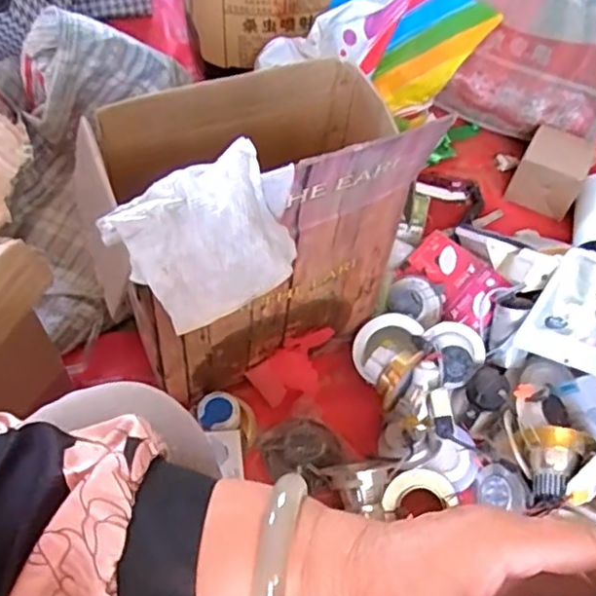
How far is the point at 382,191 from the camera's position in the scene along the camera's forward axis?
655 millimetres

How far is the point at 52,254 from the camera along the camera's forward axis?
3.284 ft

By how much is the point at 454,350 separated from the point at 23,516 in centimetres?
68.3

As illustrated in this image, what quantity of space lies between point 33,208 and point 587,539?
3.359ft

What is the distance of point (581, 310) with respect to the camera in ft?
2.883

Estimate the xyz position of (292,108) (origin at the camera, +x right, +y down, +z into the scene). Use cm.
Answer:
(-0.7, -24.4, 82.5)

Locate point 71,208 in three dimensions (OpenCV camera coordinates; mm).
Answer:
(-369, -145, 1039)

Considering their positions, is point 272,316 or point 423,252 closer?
point 272,316

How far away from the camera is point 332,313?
0.839 metres

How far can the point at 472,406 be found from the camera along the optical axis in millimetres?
891

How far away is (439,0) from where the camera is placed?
3.924 ft

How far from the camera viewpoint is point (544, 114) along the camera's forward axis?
3.834ft

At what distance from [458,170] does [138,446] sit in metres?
1.044

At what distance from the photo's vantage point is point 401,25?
119.1 centimetres

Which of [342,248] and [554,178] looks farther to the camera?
[554,178]

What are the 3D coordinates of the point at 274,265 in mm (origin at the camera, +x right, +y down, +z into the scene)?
(-19, -26, 510)

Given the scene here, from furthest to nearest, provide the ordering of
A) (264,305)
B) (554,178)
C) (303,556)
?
1. (554,178)
2. (264,305)
3. (303,556)

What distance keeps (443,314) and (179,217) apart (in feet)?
1.860

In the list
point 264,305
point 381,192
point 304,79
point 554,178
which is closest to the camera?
point 381,192

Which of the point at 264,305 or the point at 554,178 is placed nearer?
the point at 264,305

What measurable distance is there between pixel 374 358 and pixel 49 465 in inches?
24.65

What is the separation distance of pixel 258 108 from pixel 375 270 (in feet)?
0.833

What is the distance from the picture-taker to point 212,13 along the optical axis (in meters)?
1.177
